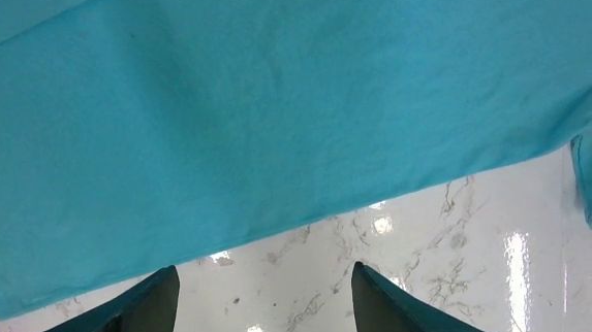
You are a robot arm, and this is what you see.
1. how far is the turquoise cloth at pixel (177, 120) off the gripper centerline, left or right? (Unit: mm)
48 millimeters left.
2. How far away along the pointing direction is the turquoise cloth at pixel (177, 120) from the gripper fingertips? (Unit: mm)
Roughly 109 millimeters.
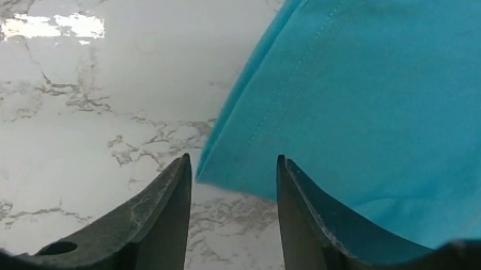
3. how far is the turquoise cloth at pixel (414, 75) off the gripper centerline, left or right? (Unit: mm)
72 millimeters right.
4. How far away along the pointing direction is the turquoise cloth from the gripper fingertips? (Unit: mm)
Roughly 37 millimeters.
